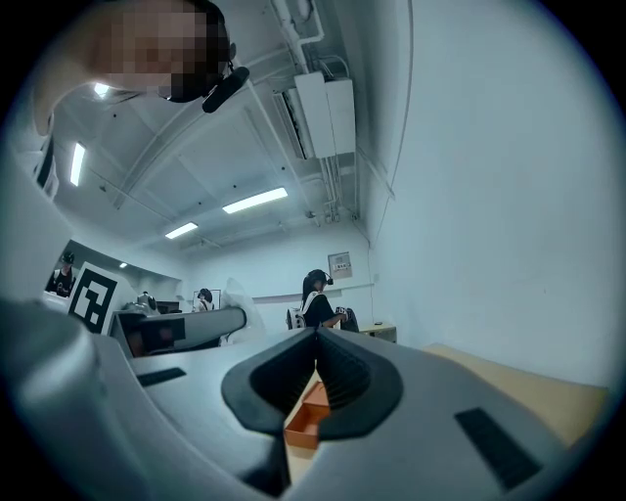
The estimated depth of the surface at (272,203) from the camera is 120.6 inches.
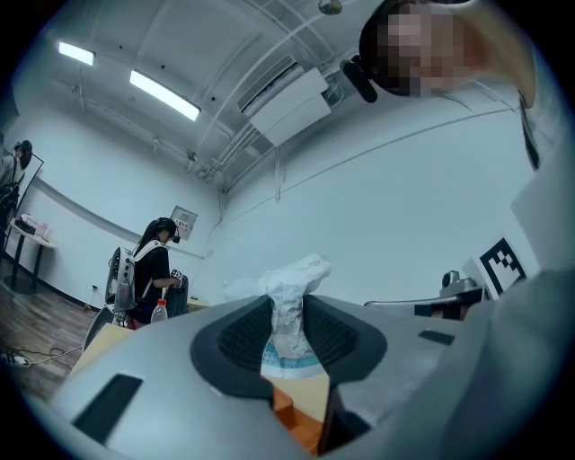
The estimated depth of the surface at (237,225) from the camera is 80.7 inches.
